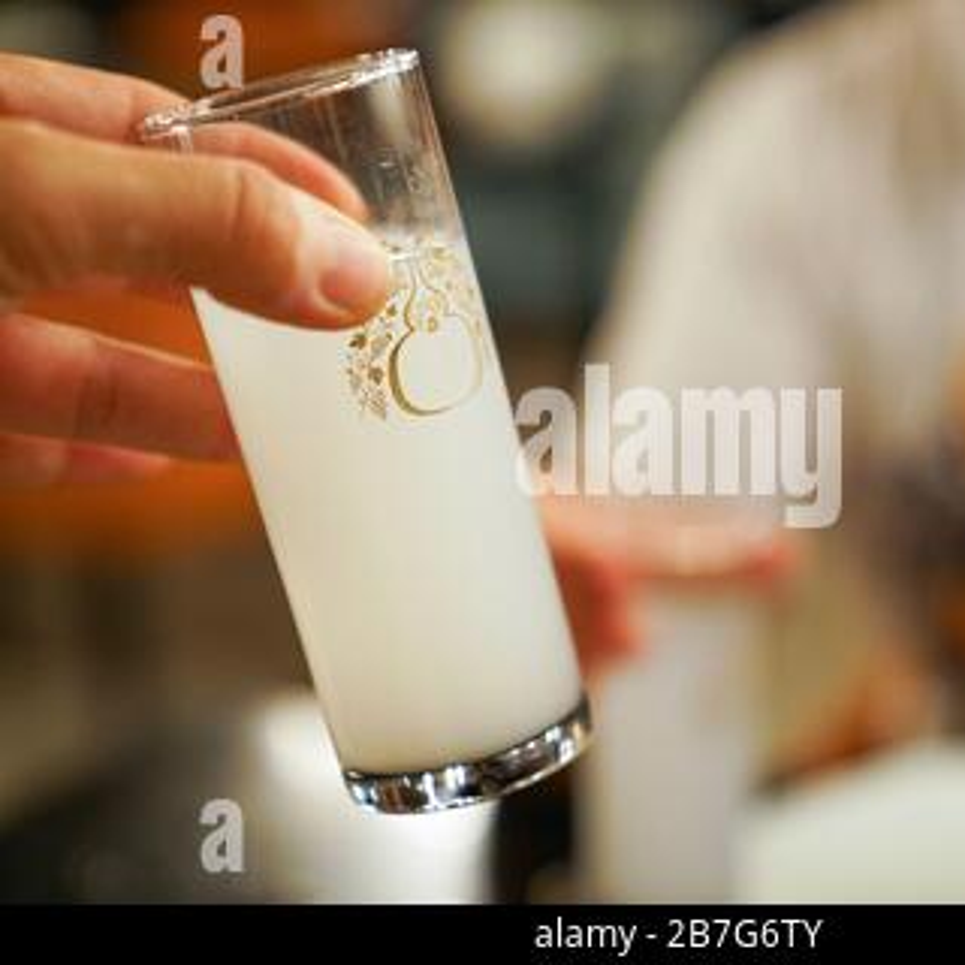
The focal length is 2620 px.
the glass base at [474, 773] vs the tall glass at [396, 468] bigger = The tall glass
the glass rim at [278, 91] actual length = 54 mm
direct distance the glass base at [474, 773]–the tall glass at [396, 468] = 67 mm
